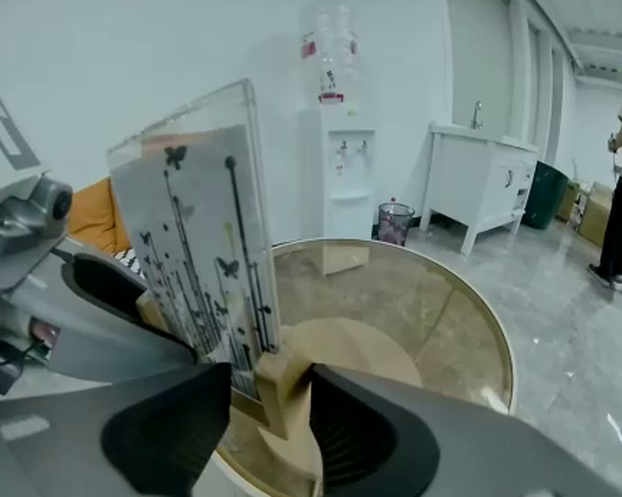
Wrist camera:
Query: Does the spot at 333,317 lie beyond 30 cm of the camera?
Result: yes
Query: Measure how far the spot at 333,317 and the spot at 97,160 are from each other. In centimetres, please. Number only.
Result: 124.6
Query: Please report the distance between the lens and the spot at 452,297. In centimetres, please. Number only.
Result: 46.1
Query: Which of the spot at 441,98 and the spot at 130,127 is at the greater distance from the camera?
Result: spot at 441,98
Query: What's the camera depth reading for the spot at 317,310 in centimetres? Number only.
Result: 65.4
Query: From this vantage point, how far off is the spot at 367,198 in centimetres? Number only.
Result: 102.4
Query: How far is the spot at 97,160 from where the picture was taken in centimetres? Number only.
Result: 68.7
